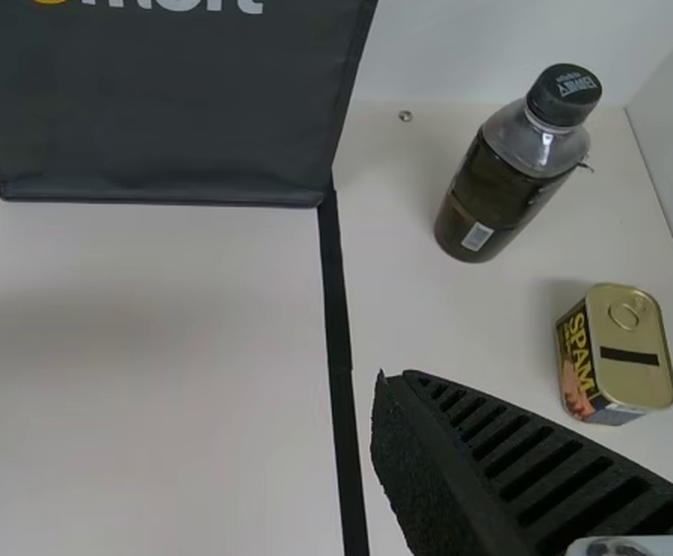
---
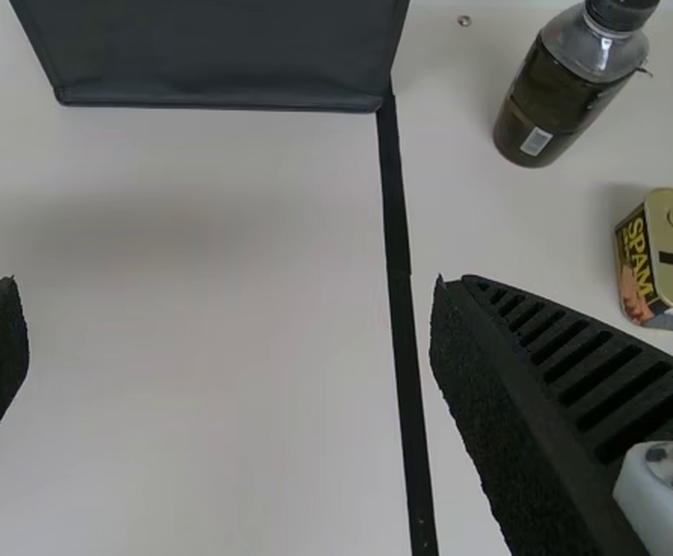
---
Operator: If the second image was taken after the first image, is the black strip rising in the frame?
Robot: yes
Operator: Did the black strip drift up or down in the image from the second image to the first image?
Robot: down
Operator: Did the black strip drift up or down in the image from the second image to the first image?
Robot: down
